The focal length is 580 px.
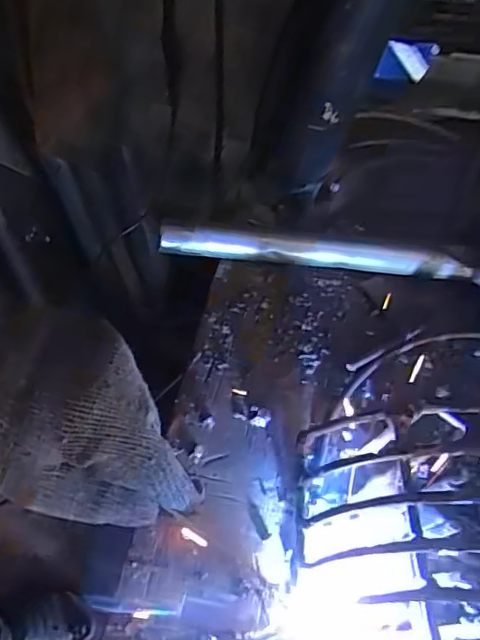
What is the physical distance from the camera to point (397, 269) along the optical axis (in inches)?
15.66

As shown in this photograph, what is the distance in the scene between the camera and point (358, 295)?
399 millimetres

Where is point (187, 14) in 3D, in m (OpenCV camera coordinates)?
(-0.085, -0.488, 0.962)

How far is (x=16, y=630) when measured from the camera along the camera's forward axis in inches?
39.55

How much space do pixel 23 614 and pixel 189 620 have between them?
2.991ft

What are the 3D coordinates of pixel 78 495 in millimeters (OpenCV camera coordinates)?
(-76, 82, 265)

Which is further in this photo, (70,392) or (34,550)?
(34,550)

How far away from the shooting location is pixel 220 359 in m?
0.358

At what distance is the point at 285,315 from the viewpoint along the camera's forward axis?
0.383 metres

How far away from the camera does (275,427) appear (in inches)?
13.49

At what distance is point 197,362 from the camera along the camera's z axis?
0.353 m

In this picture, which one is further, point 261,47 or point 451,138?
point 261,47

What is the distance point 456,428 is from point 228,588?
6.75 inches

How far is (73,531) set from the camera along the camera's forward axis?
1.096 meters

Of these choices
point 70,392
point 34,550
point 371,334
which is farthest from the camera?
point 34,550

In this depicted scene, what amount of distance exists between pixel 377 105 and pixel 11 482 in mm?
390

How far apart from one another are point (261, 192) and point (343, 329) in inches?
4.52

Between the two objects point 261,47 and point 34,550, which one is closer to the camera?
point 261,47

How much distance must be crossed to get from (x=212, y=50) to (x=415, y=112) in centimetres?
62.6

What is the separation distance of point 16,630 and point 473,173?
1042mm

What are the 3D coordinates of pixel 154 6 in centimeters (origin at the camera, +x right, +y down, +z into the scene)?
(-12.2, -43.9, 84.0)

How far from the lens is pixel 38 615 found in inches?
39.97

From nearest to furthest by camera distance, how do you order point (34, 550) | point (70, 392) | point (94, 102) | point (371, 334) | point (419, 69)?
point (70, 392)
point (371, 334)
point (419, 69)
point (94, 102)
point (34, 550)
